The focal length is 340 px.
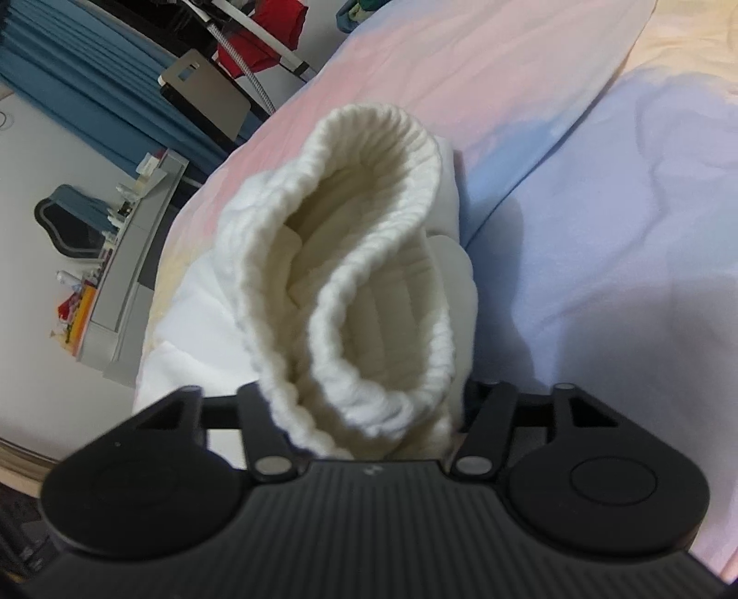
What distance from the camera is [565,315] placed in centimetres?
13.0

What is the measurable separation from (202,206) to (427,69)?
51.2 cm

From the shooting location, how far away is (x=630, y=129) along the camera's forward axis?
0.139 m

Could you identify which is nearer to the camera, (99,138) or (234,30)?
(234,30)

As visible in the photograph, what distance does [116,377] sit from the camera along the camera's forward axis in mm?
1265

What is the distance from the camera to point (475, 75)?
237 millimetres

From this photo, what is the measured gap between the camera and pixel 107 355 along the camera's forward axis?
108.1cm

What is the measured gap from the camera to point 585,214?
0.465ft

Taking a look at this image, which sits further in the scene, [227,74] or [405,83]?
[227,74]

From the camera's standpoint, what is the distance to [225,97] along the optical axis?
105.0cm

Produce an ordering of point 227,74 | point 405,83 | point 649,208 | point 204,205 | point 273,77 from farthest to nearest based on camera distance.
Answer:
point 273,77
point 227,74
point 204,205
point 405,83
point 649,208

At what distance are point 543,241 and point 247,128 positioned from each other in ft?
6.344

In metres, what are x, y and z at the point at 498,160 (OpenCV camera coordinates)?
(0.075, -0.078, 0.190)

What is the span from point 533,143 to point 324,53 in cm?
167.2

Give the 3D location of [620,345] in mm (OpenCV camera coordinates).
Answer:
(97, 23, 110)

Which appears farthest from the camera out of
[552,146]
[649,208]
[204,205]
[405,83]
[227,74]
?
[227,74]

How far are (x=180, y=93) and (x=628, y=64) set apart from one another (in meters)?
1.153

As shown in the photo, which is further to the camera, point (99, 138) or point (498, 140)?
point (99, 138)

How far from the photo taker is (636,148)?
0.438ft

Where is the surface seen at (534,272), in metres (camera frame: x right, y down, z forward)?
(0.074, -0.008, 0.148)

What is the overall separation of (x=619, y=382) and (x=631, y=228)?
0.071m

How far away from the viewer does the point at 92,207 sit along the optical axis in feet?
4.717

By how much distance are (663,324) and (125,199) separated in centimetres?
234.3
